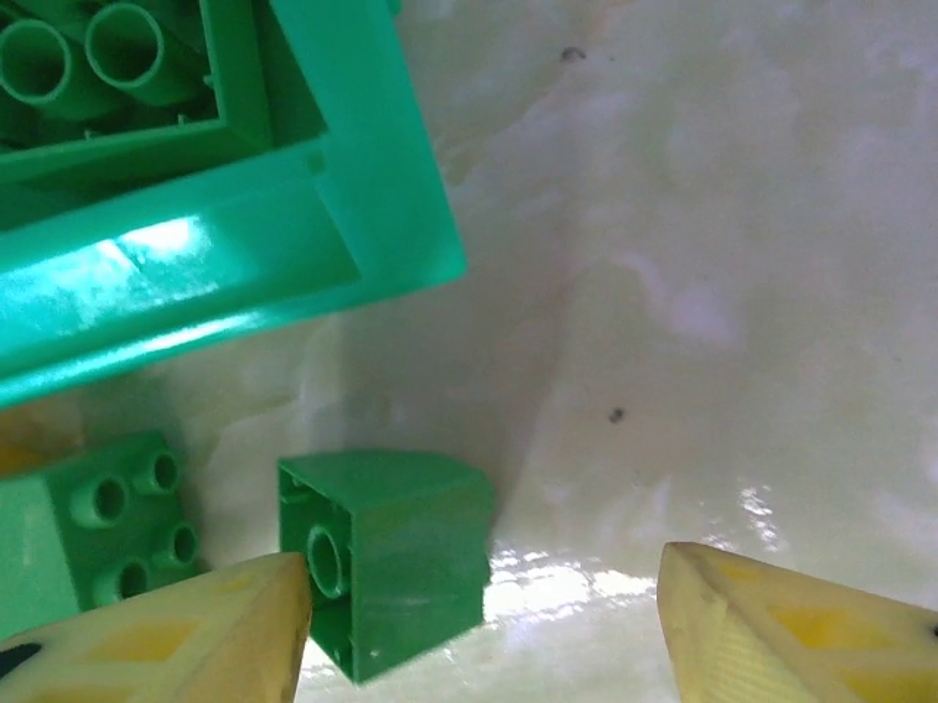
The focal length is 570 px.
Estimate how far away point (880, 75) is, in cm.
10.7
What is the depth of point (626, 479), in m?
0.12
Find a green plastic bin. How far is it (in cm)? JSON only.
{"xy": [222, 249], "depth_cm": 7.8}
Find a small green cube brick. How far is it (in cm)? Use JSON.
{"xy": [397, 573], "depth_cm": 9.7}
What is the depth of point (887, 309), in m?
0.11
